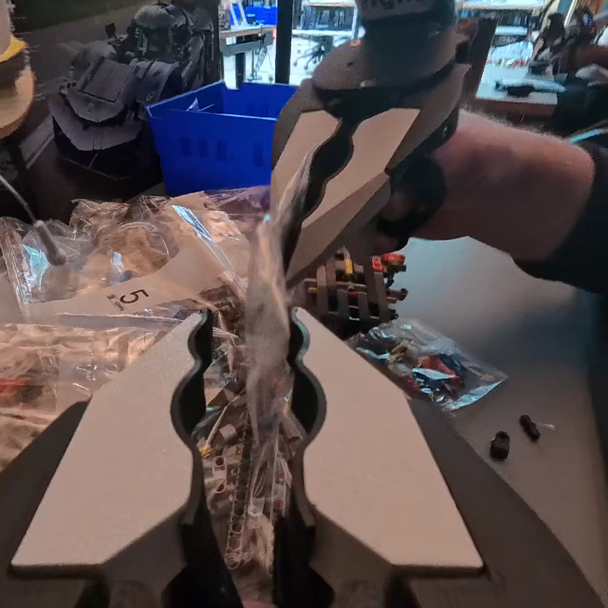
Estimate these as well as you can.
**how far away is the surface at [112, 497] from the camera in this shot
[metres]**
0.07 m

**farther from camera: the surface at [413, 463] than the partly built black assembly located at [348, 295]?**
No

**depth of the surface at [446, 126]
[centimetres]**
21 cm

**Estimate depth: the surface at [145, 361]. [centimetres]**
10 cm

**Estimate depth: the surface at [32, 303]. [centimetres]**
28 cm

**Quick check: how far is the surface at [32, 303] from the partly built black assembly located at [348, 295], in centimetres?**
23 cm

